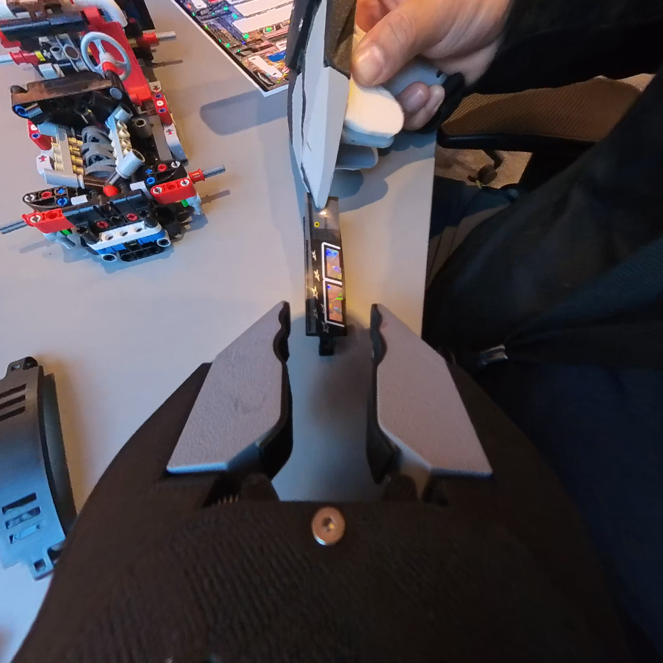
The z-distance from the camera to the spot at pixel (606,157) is 5.6 inches.
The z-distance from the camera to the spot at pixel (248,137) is 8.7 inches.
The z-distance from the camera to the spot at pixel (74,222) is 5.9 inches.
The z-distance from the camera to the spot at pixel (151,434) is 2.8 inches.
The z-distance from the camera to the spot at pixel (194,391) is 3.2 inches.
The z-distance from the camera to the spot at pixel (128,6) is 8.3 inches.
